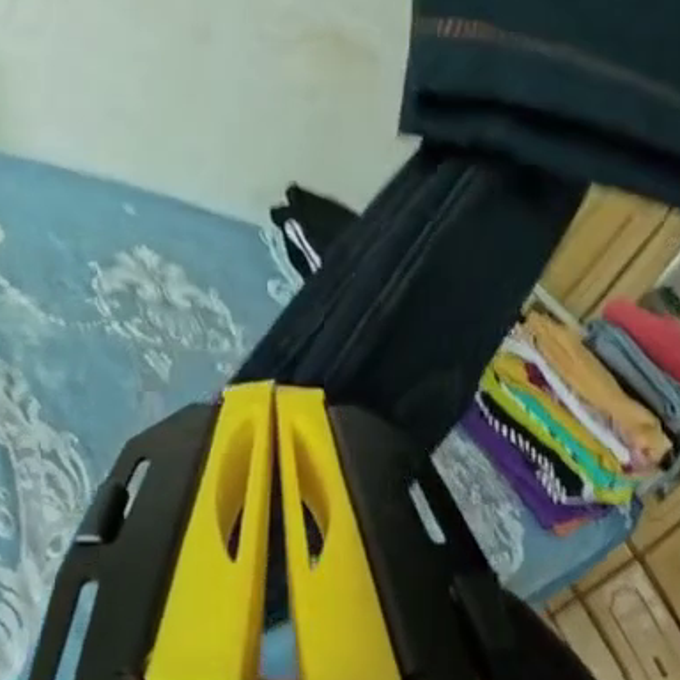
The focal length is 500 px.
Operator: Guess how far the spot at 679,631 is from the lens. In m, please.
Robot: 1.51 m
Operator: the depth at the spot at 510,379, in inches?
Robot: 46 in
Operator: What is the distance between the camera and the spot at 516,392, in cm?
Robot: 116 cm
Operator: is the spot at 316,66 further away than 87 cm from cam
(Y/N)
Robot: Y
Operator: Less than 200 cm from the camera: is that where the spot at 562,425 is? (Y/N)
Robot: Y
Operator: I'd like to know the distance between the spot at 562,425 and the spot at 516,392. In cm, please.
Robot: 14 cm
